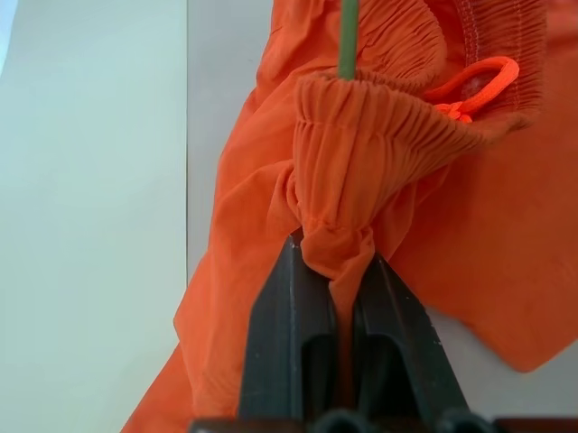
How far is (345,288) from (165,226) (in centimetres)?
27.1

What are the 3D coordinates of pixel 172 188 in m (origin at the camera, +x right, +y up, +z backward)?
(-0.106, 0.027, -0.323)

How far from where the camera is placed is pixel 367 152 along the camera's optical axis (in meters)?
0.063

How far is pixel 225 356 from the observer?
8.9 centimetres

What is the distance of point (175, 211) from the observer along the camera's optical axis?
0.311 metres

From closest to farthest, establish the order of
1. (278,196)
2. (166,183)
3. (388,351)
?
(388,351) → (278,196) → (166,183)

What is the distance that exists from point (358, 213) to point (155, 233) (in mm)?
279

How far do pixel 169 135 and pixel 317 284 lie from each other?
0.322 metres

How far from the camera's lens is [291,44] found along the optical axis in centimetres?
14.1

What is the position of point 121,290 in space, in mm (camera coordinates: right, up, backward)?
(-146, -63, -307)

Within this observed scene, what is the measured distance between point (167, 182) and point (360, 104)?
296 mm

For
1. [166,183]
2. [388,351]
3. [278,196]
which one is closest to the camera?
[388,351]

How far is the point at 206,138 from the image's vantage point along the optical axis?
325mm

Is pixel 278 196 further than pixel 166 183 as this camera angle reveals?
No

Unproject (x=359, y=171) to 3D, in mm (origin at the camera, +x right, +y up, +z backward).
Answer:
(13, 8, -64)

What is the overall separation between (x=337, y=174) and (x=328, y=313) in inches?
0.97

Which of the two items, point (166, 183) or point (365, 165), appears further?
point (166, 183)

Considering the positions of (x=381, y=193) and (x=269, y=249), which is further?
(x=269, y=249)

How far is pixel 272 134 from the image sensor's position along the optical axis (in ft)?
0.439

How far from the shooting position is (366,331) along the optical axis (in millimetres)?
61

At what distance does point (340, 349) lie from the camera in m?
0.066

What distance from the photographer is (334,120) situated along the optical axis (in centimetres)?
6.1

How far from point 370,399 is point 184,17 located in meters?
0.453
